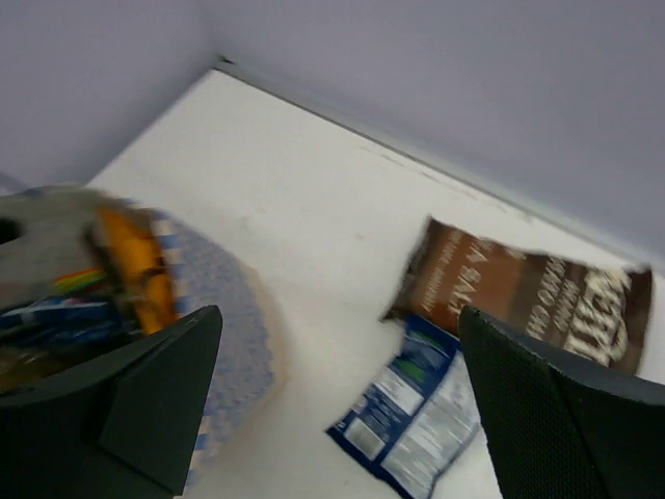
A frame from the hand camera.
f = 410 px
Using depth, how far is the brown chip bag at (x=520, y=292) from pixel (x=488, y=265), in inches? approximately 1.8 in
